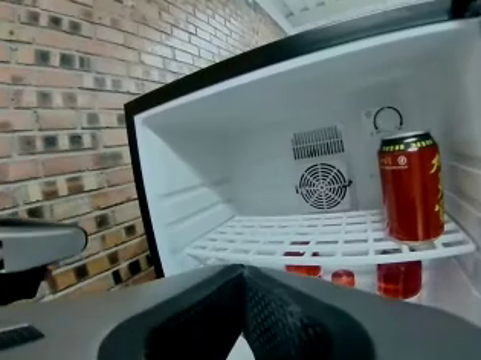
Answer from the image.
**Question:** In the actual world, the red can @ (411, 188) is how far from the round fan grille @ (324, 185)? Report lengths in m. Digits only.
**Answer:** 0.178

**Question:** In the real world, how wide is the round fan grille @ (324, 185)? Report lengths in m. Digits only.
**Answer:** 0.080

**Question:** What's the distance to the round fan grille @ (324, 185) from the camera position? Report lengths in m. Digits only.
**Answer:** 0.370

